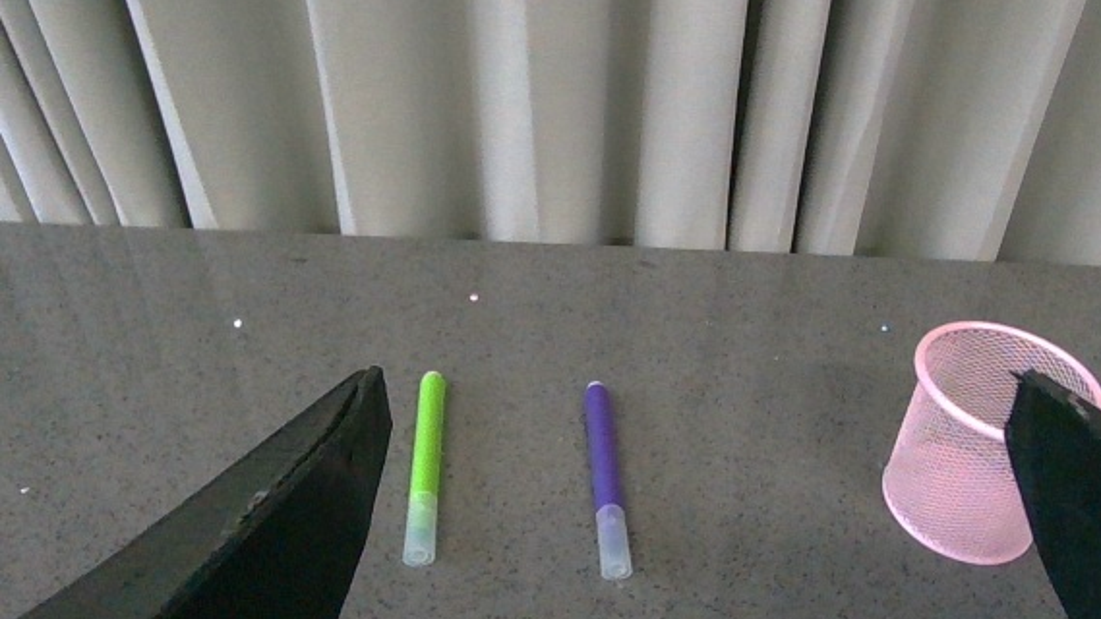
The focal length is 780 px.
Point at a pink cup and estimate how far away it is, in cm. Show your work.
Location: (949, 480)
Edge pixels: (921, 541), (1035, 336)
Apparent span = √((1035 − 921)² + (541 − 336)²) = 235 px
Real span ≈ 12.6 cm
Depth = focal length × real span / apparent span = 780 × 12.6 / 235 = 41.8 cm
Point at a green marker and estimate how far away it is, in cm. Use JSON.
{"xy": [428, 442], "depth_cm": 44.7}
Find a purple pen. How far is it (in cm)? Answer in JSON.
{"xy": [600, 422], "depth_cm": 46.7}
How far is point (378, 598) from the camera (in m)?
0.37
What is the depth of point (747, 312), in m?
0.59
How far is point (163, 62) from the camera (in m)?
0.56
